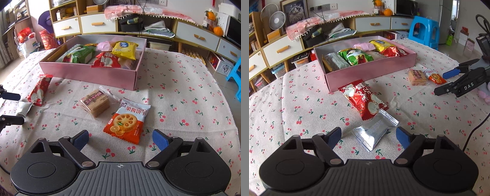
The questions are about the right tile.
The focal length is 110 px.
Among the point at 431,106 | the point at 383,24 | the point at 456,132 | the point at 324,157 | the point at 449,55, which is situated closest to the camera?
the point at 324,157

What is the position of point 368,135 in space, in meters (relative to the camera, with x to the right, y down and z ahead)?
(0.000, 0.045, 0.149)

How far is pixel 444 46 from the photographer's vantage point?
1.591 meters

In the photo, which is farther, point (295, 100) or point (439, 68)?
point (439, 68)

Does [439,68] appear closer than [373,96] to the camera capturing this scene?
No

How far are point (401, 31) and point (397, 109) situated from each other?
1.508m

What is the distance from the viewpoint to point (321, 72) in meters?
0.278

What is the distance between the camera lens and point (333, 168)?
0.173 feet

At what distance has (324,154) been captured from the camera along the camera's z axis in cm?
6.5

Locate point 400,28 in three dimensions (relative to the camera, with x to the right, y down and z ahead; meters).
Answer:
(0.428, -0.974, 1.211)

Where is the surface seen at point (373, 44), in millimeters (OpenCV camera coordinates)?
(15, -174, 306)

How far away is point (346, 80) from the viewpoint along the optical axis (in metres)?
0.219

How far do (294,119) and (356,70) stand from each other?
15.5 cm

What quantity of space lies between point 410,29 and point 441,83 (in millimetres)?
1340

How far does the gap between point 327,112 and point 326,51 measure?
238mm

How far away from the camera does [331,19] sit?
765 mm

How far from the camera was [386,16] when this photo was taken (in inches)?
39.19

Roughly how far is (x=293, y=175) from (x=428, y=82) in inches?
11.62

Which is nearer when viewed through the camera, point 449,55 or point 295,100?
point 295,100

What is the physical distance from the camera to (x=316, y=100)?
0.677 ft

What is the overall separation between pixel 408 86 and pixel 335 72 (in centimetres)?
15.5

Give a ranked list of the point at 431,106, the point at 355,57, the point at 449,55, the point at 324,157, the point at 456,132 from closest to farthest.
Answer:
1. the point at 324,157
2. the point at 456,132
3. the point at 431,106
4. the point at 355,57
5. the point at 449,55

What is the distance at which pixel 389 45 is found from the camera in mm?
304
